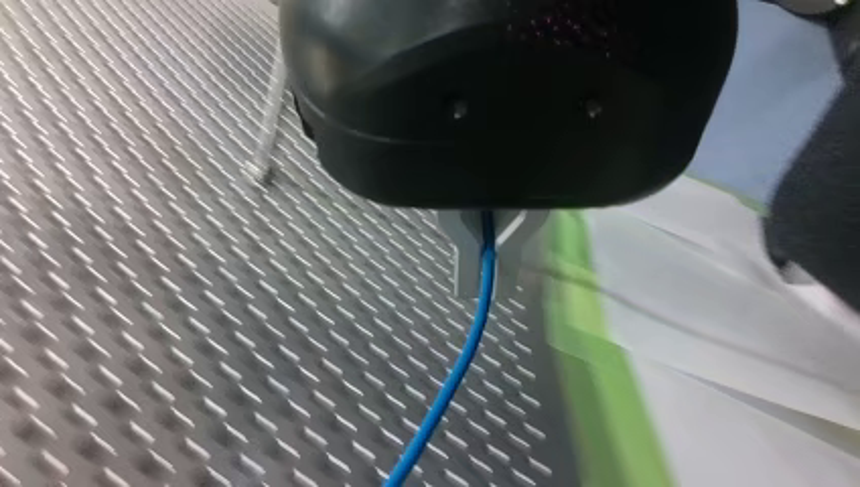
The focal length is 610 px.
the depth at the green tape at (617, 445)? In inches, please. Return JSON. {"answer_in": 12.2}
